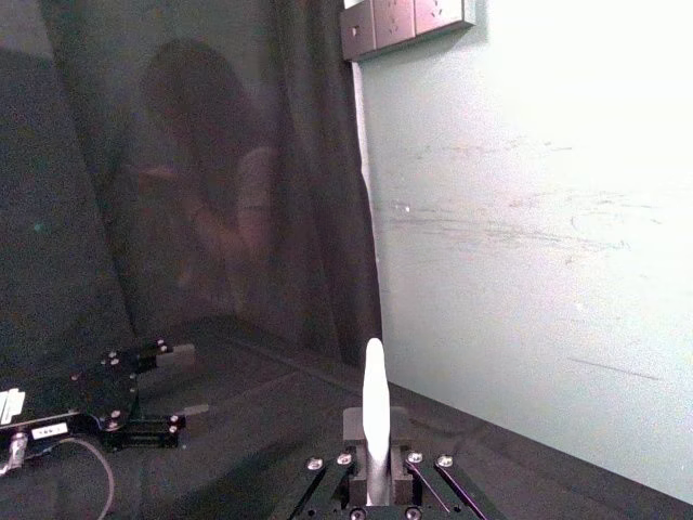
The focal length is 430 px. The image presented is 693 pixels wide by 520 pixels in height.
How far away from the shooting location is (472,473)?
37.9cm

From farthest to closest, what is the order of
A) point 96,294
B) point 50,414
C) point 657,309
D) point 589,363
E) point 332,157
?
point 332,157 > point 96,294 > point 589,363 > point 657,309 > point 50,414

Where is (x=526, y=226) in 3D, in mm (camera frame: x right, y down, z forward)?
(292, -55, 685)

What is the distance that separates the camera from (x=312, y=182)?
87.5cm

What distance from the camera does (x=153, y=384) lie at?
1.981 feet

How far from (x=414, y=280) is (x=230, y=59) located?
0.548 m

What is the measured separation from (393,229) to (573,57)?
1.414 feet

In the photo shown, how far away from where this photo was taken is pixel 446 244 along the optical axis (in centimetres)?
80.1

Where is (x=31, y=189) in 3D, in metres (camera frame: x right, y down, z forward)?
(-0.488, -0.112, 0.657)

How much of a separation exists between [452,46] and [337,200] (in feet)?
1.157

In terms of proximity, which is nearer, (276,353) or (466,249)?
(276,353)

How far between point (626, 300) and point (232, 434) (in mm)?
561

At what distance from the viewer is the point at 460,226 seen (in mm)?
772

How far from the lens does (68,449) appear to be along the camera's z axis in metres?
0.469

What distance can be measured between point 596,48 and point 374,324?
0.626 meters

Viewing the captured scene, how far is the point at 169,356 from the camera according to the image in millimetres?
400

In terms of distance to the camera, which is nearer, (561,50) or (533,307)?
(561,50)

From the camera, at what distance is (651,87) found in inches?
20.97

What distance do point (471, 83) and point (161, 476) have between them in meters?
0.695

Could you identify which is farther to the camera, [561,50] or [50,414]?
[561,50]

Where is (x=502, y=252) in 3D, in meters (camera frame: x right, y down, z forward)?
(0.267, -0.014, 0.724)

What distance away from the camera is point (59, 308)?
0.710m

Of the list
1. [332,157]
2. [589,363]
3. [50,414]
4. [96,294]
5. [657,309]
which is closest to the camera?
[50,414]
